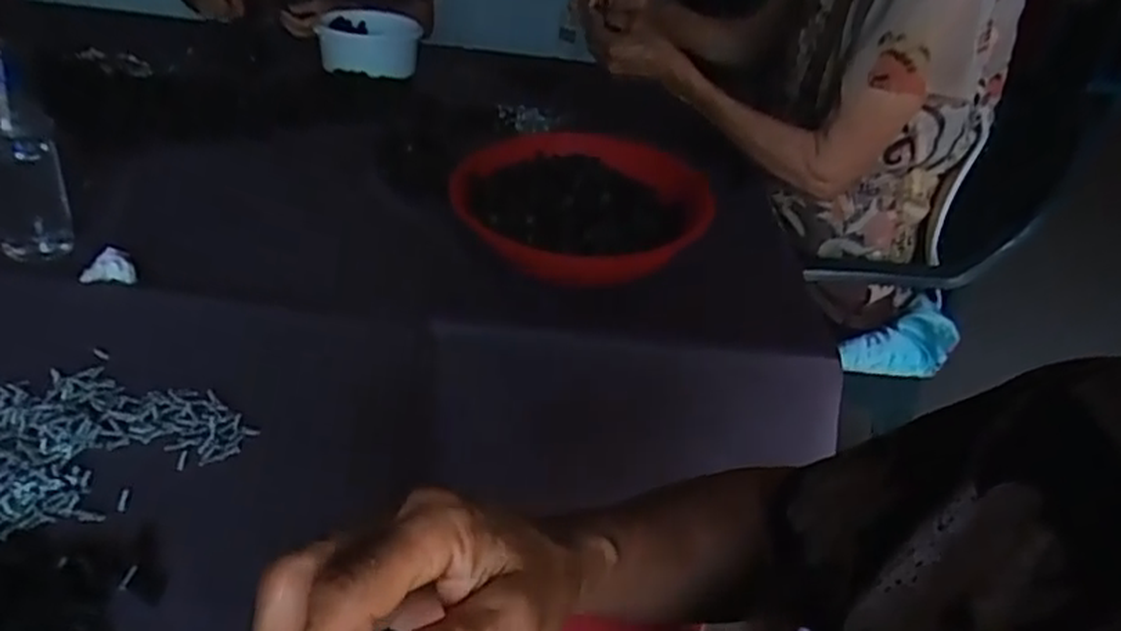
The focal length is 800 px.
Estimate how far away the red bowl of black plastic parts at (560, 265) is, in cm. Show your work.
Opposite edges: (451, 205), (716, 205)
Physical span ≈ 25.8 cm
Span in the image = 716 − 451 = 265 px
Distance = focal length × physical span ÷ span in the image = 800 × 25.8 ÷ 265 = 77.9 cm
